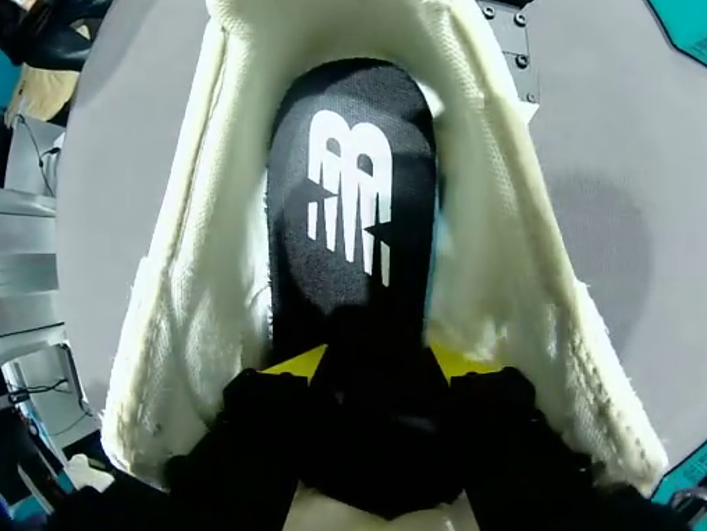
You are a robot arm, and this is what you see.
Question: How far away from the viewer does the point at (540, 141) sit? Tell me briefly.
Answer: Around 0.114 metres.

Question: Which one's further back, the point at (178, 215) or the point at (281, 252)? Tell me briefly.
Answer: The point at (281, 252) is further.

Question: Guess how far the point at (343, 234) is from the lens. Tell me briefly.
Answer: Around 0.104 metres.

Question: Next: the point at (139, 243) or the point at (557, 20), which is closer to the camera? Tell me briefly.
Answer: The point at (557, 20), by the look of it.

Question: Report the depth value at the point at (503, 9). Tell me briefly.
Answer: That's 0.072 metres.

